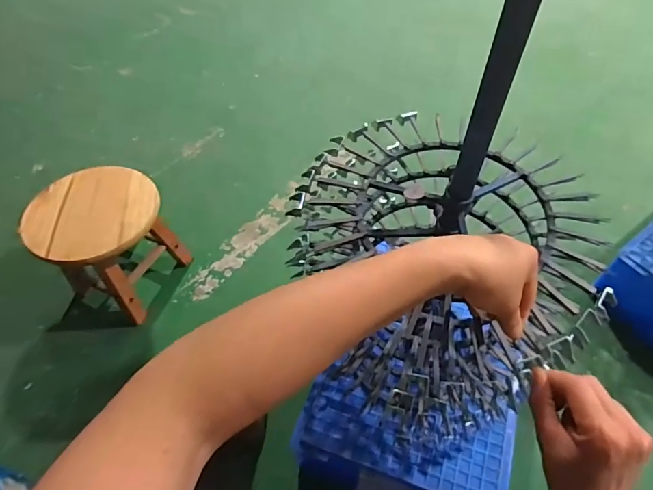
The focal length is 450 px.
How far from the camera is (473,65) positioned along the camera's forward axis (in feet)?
5.445

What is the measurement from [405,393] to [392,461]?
101mm

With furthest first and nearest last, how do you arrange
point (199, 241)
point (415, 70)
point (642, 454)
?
1. point (415, 70)
2. point (199, 241)
3. point (642, 454)

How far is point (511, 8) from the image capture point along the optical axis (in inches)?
11.99

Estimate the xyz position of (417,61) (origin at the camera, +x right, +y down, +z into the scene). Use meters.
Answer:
(0.361, -0.726, 1.706)

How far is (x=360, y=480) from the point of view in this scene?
29.66 inches

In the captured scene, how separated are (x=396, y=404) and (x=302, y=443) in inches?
6.33

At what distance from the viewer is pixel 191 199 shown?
1384mm

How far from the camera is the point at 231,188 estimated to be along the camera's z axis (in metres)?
1.461

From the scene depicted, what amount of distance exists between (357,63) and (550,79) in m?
0.717

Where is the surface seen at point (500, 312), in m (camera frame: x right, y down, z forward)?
(0.144, 0.055, 0.363)

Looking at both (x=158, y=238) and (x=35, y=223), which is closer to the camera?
(x=35, y=223)

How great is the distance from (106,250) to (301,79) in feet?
3.285

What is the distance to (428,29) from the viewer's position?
5.562ft

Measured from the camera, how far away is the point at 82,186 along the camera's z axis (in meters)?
0.974

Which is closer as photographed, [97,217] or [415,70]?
[97,217]

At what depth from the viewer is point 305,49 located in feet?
5.377

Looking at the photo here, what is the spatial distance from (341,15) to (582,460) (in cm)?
170.3

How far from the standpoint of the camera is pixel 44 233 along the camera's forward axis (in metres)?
0.909

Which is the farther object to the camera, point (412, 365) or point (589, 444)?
point (412, 365)

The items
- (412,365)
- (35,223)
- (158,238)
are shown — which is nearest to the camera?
(412,365)

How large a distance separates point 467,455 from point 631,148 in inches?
53.06

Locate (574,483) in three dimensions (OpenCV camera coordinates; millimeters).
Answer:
(196, 186, 348)
